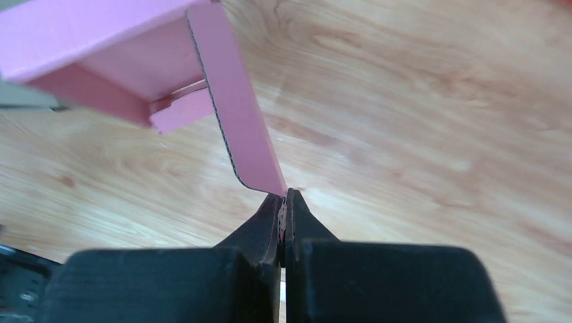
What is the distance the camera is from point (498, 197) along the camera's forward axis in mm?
313

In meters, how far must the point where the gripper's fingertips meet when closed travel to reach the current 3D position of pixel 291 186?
0.172

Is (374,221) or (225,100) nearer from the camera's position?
(225,100)

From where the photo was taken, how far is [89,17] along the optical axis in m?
0.100

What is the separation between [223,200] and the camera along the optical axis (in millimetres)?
329

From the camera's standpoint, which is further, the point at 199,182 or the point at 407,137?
the point at 199,182

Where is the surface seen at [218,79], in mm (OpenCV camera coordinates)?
(-24, -31, 109)

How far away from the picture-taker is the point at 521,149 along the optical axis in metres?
0.297

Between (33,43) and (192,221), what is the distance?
264 millimetres

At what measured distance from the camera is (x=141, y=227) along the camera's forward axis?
343 millimetres

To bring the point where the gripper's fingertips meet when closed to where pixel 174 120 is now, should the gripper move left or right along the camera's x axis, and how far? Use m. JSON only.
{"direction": "left", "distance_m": 0.076}

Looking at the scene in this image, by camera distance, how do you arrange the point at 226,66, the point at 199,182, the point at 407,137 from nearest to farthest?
the point at 226,66 < the point at 407,137 < the point at 199,182

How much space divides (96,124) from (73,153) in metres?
0.047

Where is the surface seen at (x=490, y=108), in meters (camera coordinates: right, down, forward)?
(0.207, -0.051, 0.287)

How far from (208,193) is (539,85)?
355 millimetres

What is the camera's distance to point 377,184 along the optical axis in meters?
0.315

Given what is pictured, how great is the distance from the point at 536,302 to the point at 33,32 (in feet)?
1.691

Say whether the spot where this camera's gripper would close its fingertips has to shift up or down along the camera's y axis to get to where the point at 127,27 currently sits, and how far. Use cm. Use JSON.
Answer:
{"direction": "up", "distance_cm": 6.5}

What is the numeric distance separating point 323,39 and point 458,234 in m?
0.263

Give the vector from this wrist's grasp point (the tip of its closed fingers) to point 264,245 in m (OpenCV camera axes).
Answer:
(0.001, 0.005, -0.073)

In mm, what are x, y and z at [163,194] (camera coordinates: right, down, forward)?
(-137, 39, 330)

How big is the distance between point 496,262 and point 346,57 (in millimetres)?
296

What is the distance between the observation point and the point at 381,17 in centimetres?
26.8

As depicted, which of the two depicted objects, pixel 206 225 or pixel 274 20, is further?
pixel 206 225

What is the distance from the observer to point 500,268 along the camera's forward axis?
0.338 meters

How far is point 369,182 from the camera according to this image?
315 millimetres

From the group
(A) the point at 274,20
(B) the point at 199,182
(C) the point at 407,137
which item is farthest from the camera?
(B) the point at 199,182
